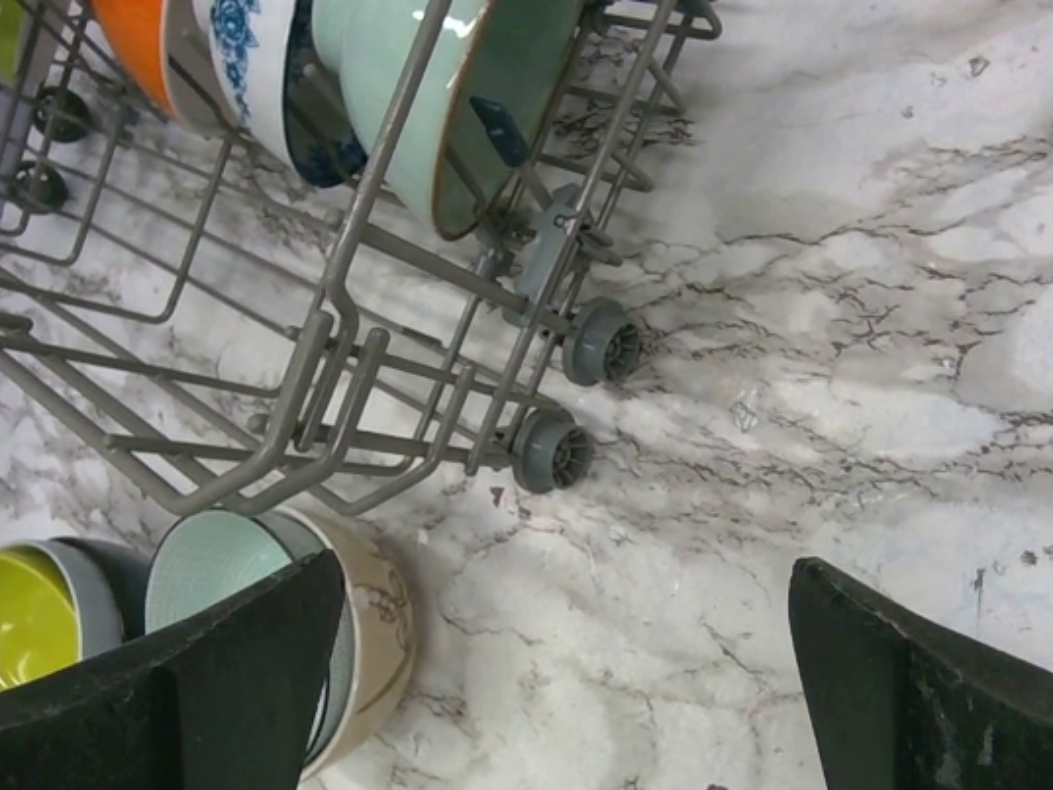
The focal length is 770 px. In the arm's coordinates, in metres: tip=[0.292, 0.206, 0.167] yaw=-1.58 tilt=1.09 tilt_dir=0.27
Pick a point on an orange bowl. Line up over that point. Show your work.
Orange bowl: pixel (153, 40)
Where the gripper would land: (773, 583)
Gap right in the image ~ -0.198 m
Gap up in the image ~ 0.211 m
Image right, in the arm's axes = (cos(yaw), sin(yaw)) = (cos(-1.58), sin(-1.58)) = (-0.009, -1.000)
Image up, in the arm's axes = (-sin(yaw), cos(yaw)) = (1.000, -0.009)
Move = gap right * image right + gap up * image up = -0.198 * (-0.009, -1.000) + 0.211 * (1.000, -0.009) = (0.213, 0.196) m
Goal = tip + move = (0.292, 0.206) + (0.213, 0.196) = (0.505, 0.402) m
Distance to move = sqrt(0.213**2 + 0.196**2) = 0.289 m
Lined up before moving (within 0.02 m)? 0.289 >= 0.02, so no
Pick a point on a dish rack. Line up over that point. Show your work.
Dish rack: pixel (550, 453)
Where the gripper would land: (773, 583)
Gap right in the image ~ -0.074 m
Gap up in the image ~ 0.050 m
Image right, in the arm's axes = (cos(yaw), sin(yaw)) = (cos(-1.58), sin(-1.58)) = (-0.009, -1.000)
Image up, in the arm's axes = (-sin(yaw), cos(yaw)) = (1.000, -0.009)
Move = gap right * image right + gap up * image up = -0.074 * (-0.009, -1.000) + 0.050 * (1.000, -0.009) = (0.051, 0.074) m
Goal = tip + move = (0.292, 0.206) + (0.051, 0.074) = (0.343, 0.280) m
Distance to move = sqrt(0.051**2 + 0.074**2) = 0.090 m
Lined up before moving (within 0.02 m)? 0.090 >= 0.02, so no
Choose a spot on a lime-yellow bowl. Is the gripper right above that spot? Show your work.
Lime-yellow bowl: pixel (6, 616)
Where the gripper would land: (773, 583)
Gap right in the image ~ -0.380 m
Gap up in the image ~ -0.012 m
Image right, in the arm's axes = (cos(yaw), sin(yaw)) = (cos(-1.58), sin(-1.58)) = (-0.009, -1.000)
Image up, in the arm's axes = (-sin(yaw), cos(yaw)) = (1.000, -0.009)
Move = gap right * image right + gap up * image up = -0.380 * (-0.009, -1.000) + (-0.012) * (1.000, -0.009) = (-0.009, 0.380) m
Goal = tip + move = (0.292, 0.206) + (-0.009, 0.380) = (0.283, 0.586) m
Distance to move = sqrt((-0.009)**2 + 0.380**2) = 0.380 m
Lined up (within 0.02 m)? 0.380 >= 0.02, so no
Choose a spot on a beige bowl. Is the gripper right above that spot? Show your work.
Beige bowl: pixel (379, 630)
Where the gripper would land: (773, 583)
Gap right in the image ~ -0.142 m
Gap up in the image ~ -0.016 m
Image right, in the arm's axes = (cos(yaw), sin(yaw)) = (cos(-1.58), sin(-1.58)) = (-0.009, -1.000)
Image up, in the arm's axes = (-sin(yaw), cos(yaw)) = (1.000, -0.009)
Move = gap right * image right + gap up * image up = -0.142 * (-0.009, -1.000) + (-0.016) * (1.000, -0.009) = (-0.015, 0.142) m
Goal = tip + move = (0.292, 0.206) + (-0.015, 0.142) = (0.277, 0.348) m
Distance to move = sqrt((-0.015)**2 + 0.142**2) = 0.143 m
Lined up (within 0.02 m)? 0.143 >= 0.02, so no
